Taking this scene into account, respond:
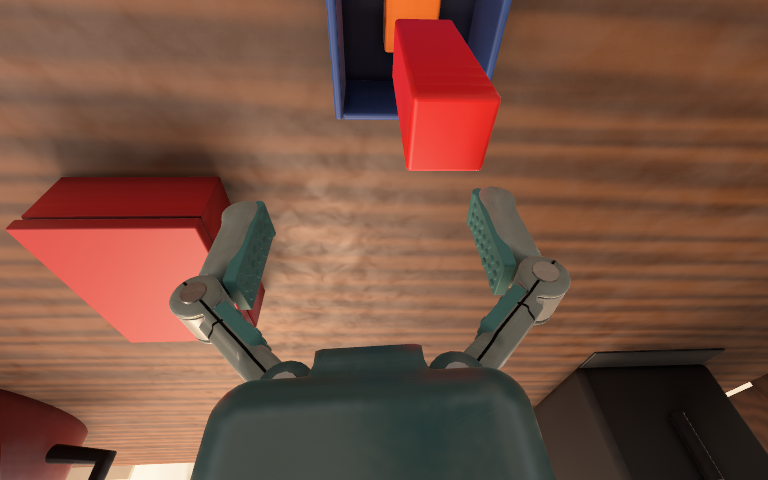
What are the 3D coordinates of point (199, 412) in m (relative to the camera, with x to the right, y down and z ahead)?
(-0.438, 0.409, 0.797)

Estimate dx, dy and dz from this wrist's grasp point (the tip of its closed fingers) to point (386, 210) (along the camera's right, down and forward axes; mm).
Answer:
(8, -20, 238)

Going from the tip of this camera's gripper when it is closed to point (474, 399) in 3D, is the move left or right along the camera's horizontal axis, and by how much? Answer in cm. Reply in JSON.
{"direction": "right", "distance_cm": 2.0}

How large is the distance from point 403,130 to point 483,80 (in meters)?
0.032

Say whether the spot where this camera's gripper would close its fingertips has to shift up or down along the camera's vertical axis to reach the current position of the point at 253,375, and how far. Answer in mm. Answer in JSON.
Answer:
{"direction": "down", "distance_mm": 42}

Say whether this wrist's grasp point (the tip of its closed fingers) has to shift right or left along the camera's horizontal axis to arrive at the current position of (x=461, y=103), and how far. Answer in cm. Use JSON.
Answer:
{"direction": "right", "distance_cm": 2.9}

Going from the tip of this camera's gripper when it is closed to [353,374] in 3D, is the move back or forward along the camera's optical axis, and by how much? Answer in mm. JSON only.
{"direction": "back", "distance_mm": 58}

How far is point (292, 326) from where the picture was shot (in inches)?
20.65

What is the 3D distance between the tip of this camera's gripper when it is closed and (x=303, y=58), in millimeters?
184

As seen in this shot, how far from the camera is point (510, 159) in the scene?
1.040 feet

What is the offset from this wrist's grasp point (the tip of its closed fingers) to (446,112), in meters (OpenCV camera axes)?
(0.025, -0.029, -0.014)

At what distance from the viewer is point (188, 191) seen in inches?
11.82

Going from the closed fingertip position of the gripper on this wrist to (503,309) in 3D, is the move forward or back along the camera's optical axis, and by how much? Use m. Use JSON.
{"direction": "back", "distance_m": 0.038}

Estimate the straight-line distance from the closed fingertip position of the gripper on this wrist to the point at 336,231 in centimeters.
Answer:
26.2

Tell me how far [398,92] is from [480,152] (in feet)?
0.170

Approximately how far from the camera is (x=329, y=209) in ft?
1.157

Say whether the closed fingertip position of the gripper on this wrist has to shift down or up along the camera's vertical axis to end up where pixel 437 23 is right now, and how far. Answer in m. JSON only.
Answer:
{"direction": "up", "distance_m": 0.089}

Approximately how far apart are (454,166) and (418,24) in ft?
0.261

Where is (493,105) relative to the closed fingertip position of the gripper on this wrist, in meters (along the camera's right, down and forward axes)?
(0.039, -0.031, -0.015)

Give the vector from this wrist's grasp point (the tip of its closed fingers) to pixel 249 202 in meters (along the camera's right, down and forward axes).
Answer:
(-0.039, -0.002, -0.008)
